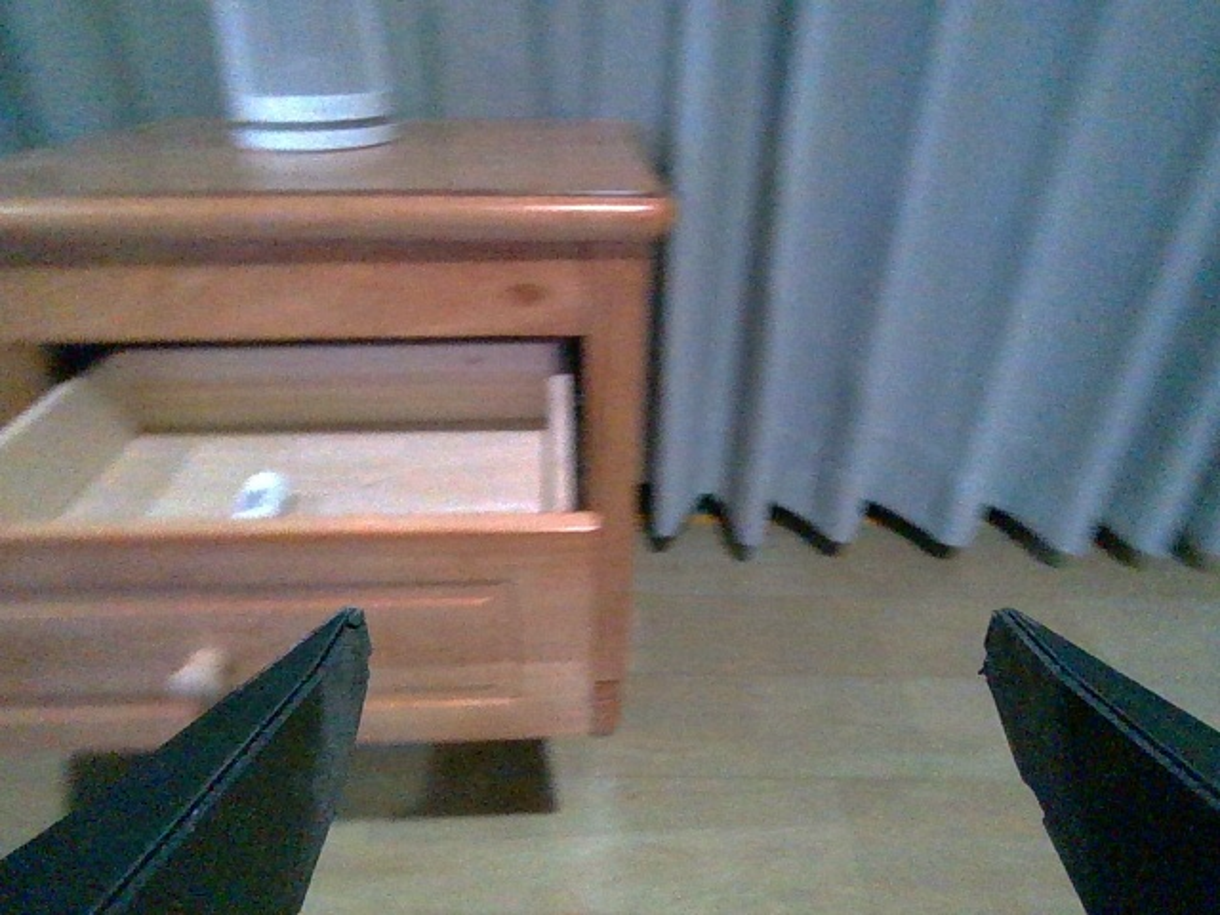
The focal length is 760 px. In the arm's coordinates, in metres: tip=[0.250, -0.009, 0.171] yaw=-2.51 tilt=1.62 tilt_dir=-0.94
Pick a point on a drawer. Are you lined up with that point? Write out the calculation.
Drawer: pixel (288, 610)
Spot straight below the gripper: below the picture
Offset right in the picture ≈ -0.176 m
Offset up in the picture ≈ 0.225 m
Picture right, in the arm's axes = (cos(yaw), sin(yaw)) = (cos(-2.51), sin(-2.51)) = (-0.807, -0.590)
Picture up, in the arm's axes = (-sin(yaw), cos(yaw)) = (0.590, -0.807)
Move = offset right * picture right + offset up * picture up = -0.176 * (-0.807, -0.590) + 0.225 * (0.590, -0.807) = (0.275, -0.078) m
Goal = tip + move = (0.250, -0.009) + (0.275, -0.078) = (0.525, -0.087) m
Length of the move = sqrt(0.275^2 + (-0.078)^2) = 0.286 m
Lined up (within 0.02 m)? 0.286 >= 0.02, so no
